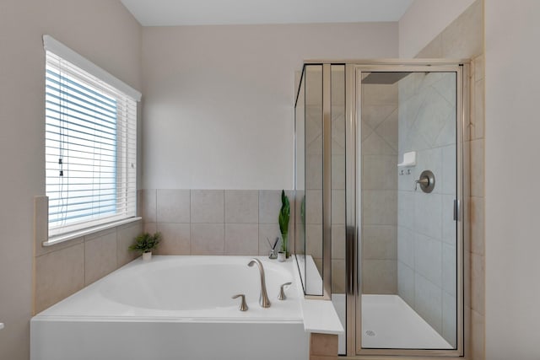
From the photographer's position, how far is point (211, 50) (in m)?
2.31

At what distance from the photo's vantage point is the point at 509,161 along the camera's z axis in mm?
1184

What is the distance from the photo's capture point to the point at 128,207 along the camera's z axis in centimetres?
219

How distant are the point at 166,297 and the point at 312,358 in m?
1.24

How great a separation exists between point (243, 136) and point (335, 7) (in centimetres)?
122

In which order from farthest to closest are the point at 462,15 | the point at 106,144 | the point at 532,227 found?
the point at 106,144 > the point at 462,15 > the point at 532,227

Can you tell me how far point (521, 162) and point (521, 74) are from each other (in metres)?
0.36

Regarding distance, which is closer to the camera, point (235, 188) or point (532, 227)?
point (532, 227)

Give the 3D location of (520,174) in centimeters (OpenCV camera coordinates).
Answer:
(105, -2, 113)

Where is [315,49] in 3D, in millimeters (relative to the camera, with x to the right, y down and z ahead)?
(390, -1110, 2291)

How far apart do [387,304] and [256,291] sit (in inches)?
38.3

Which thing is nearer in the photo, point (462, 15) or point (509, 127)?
point (509, 127)

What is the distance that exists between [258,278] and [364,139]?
4.26ft

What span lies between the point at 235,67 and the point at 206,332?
1.97 metres

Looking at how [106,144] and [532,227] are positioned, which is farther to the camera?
[106,144]

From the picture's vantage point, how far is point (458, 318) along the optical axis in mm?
1440

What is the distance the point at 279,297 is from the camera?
4.93 ft

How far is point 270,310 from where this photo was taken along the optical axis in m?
1.37

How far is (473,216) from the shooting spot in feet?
4.62

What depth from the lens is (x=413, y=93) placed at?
57.8 inches

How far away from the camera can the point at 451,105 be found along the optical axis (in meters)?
1.47

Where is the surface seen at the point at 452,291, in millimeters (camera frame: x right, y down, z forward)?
(986, 601, 1457)

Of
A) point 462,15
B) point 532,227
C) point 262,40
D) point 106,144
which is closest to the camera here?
point 532,227
